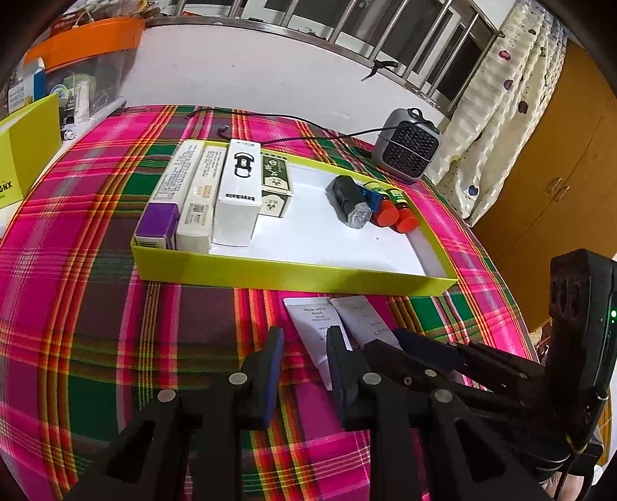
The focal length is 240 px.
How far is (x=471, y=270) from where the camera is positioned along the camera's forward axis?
0.312 metres

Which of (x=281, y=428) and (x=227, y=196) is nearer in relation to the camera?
(x=281, y=428)

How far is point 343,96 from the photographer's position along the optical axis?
604 millimetres

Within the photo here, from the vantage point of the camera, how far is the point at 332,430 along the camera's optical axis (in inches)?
4.40

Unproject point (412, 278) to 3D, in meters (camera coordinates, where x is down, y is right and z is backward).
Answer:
(0.022, 0.087, -0.185)

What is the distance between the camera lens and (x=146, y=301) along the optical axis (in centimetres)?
12.4

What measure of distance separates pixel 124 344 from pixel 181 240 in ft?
0.241

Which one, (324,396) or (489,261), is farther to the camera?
(489,261)

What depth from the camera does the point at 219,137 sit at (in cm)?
29.9

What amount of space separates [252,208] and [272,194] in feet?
0.147

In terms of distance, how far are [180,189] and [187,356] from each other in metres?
0.111

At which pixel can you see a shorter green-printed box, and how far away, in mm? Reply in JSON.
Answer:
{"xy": [275, 180], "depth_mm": 195}

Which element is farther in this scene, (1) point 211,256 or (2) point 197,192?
(2) point 197,192

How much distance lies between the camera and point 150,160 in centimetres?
21.5

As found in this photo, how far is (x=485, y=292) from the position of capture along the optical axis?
287 millimetres

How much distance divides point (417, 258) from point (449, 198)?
2.449ft

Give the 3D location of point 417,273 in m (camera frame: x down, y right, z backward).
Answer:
(0.023, 0.121, -0.243)

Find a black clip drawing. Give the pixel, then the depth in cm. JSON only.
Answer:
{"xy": [243, 158], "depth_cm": 18.5}

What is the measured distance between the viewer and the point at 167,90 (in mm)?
433

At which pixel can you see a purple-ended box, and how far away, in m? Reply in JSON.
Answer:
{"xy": [161, 215], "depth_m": 0.125}

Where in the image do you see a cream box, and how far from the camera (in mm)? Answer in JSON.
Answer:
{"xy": [202, 200], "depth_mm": 150}
